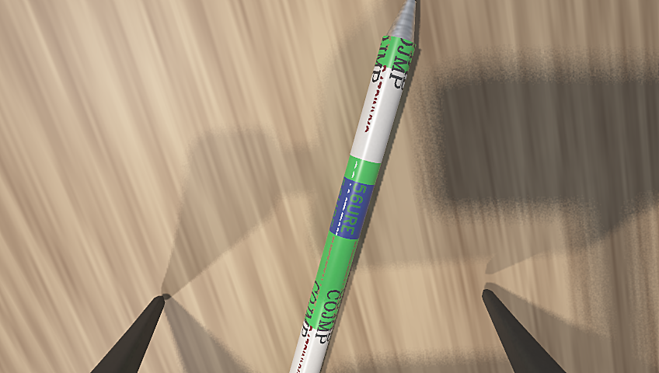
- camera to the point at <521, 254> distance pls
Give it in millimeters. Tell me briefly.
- The distance from the camera to the point at <521, 254> is 132 millimeters.
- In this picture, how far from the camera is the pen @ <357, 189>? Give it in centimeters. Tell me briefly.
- From where the picture was taken, the pen @ <357, 189> is about 11.4 centimeters away.
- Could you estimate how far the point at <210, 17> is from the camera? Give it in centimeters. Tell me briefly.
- Looking through the camera, the point at <210, 17> is about 11.0 centimeters away.
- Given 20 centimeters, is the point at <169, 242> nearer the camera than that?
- yes
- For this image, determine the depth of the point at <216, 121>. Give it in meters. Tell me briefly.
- The distance between the lens and the point at <216, 121> is 0.116 meters.
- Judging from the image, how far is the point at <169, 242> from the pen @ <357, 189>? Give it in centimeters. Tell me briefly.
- The point at <169, 242> and the pen @ <357, 189> are 5.8 centimeters apart.
